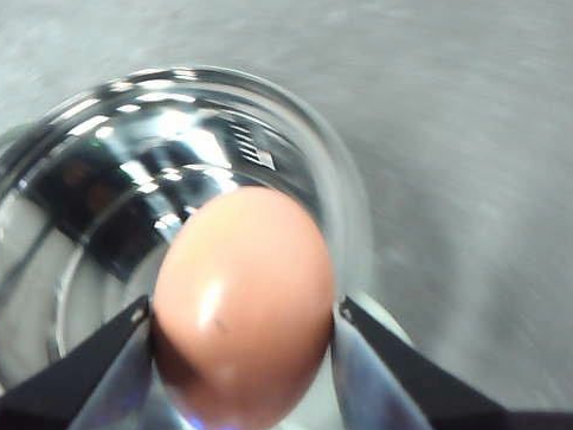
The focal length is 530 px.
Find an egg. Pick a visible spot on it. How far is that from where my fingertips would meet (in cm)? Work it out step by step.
Where the fingertips would meet: at (242, 308), depth: about 13.4 cm
Egg: at (242, 308), depth: about 10.6 cm
Ahead = object depth - fingertip depth = 10.6 - 13.4 = -2.8 cm
Right of the fingertips: about 0.0 cm
Down from the fingertips: about -0.5 cm
Distance = sqrt(ahead^2 + right^2 + down^2) = sqrt((-2.8)^2 + 0.0^2 + (-0.5)^2) = 2.8 cm
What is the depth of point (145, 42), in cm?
57.6
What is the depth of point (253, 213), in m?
0.12
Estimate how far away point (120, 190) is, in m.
0.39
